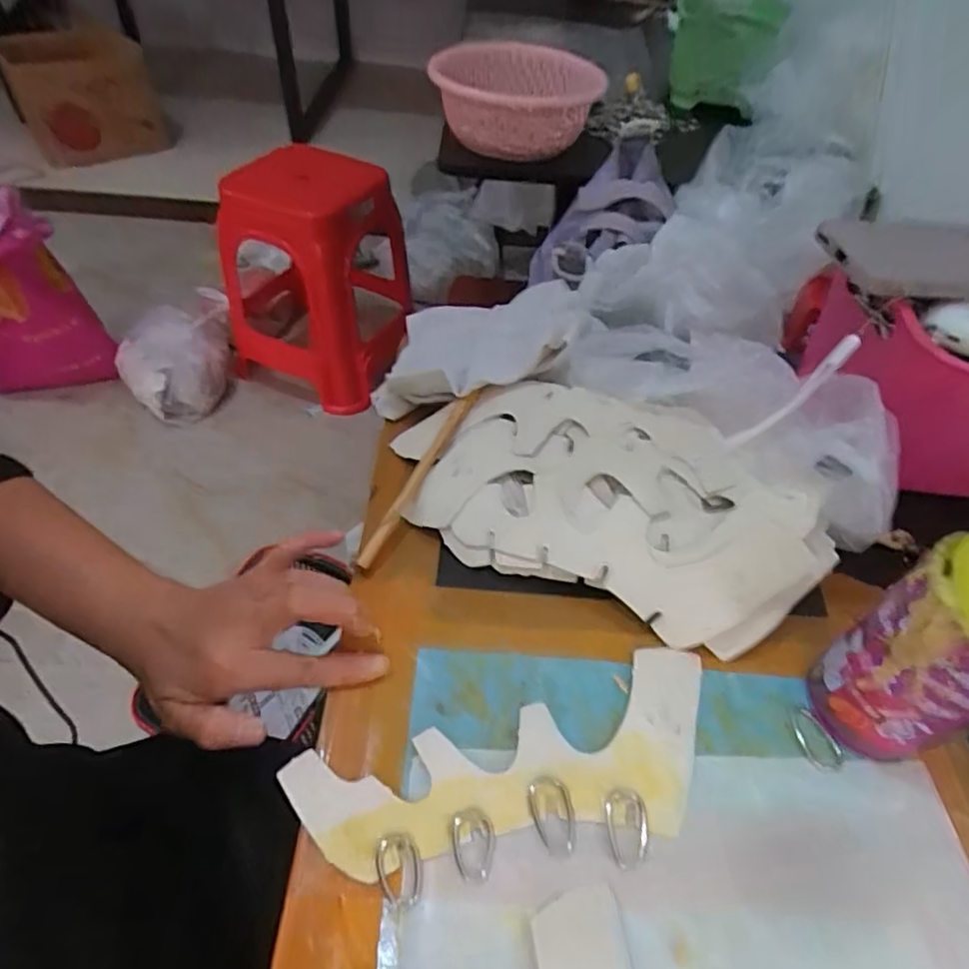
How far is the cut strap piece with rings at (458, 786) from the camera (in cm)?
30.4
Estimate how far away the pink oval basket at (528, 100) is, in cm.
79.8
